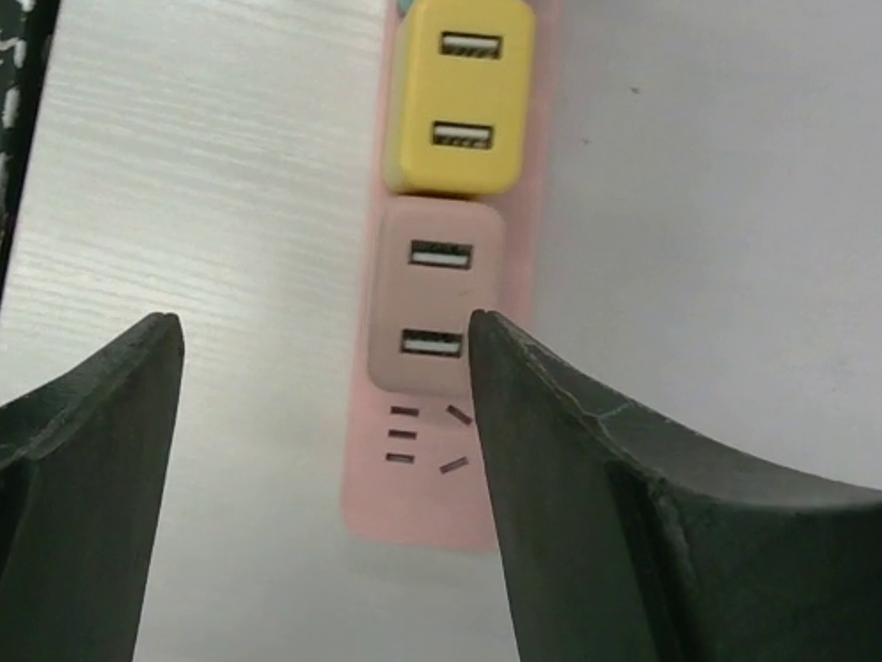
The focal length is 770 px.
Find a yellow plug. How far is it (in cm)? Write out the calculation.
Pixel: (462, 59)
Endpoints: (391, 88), (527, 99)
Apparent size = sqrt((527 - 391)**2 + (99 - 88)**2) = 136 px
Real size ~ 2.7 cm
Depth = focal length * real size / apparent size = 770 * 2.7 / 136 = 15.3 cm
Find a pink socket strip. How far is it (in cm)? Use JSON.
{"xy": [414, 467], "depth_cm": 20.1}
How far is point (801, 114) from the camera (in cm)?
22.0
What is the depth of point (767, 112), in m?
0.221
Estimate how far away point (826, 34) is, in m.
0.219
